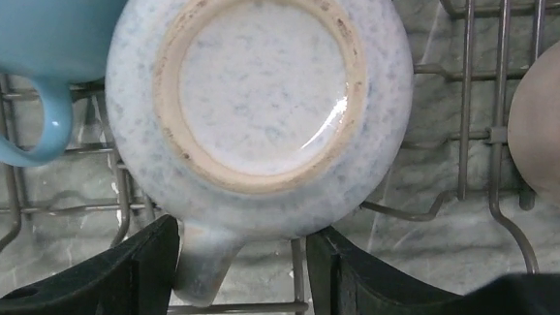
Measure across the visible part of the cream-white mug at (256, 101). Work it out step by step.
True size: about 8.9 cm
Edge pixels: (122, 156), (407, 41)
Apparent size = sqrt((407 - 122)^2 + (156 - 41)^2) = 307 px
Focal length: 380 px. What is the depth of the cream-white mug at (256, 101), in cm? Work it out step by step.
Distance from the camera = focal length * true size / apparent size = 380 * 8.9 / 307 = 11.0 cm
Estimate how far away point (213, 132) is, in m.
0.10
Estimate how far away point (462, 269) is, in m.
0.20
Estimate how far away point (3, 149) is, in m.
0.12
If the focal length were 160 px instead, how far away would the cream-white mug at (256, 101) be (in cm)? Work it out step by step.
Distance from the camera = focal length * true size / apparent size = 160 * 8.9 / 307 = 4.6 cm
